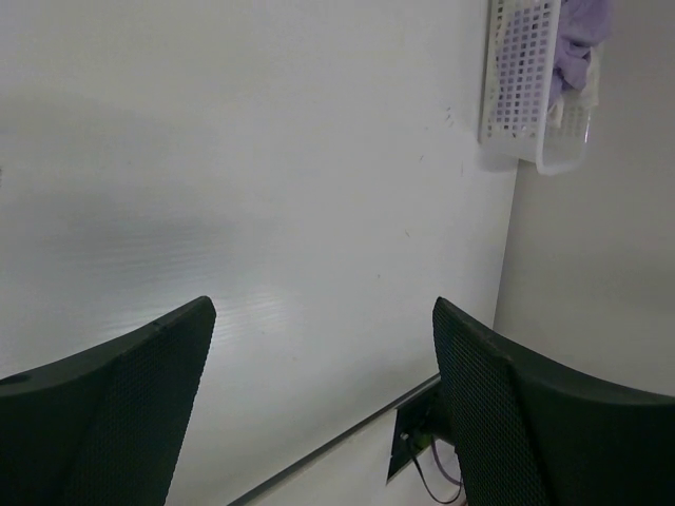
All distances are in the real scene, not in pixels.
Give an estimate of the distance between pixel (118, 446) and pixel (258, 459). 36.1 cm
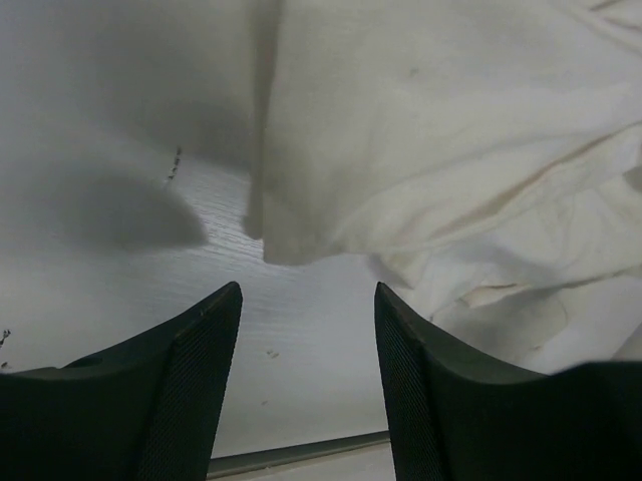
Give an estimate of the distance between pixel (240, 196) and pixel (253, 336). 7.8 cm
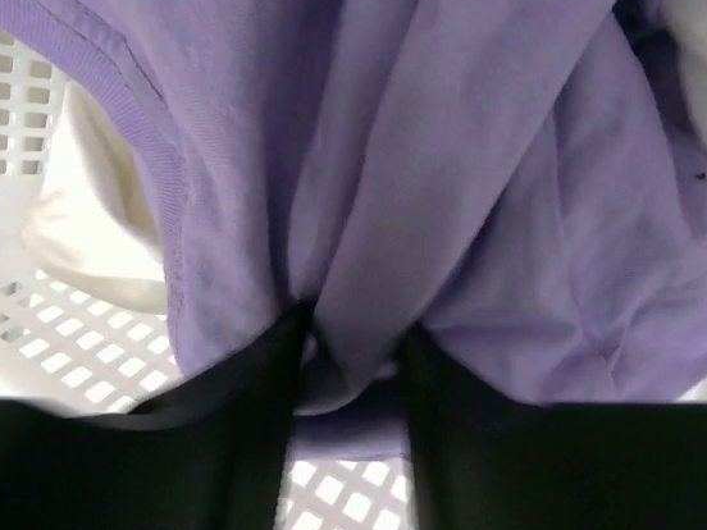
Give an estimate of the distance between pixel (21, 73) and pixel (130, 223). 8.0 cm
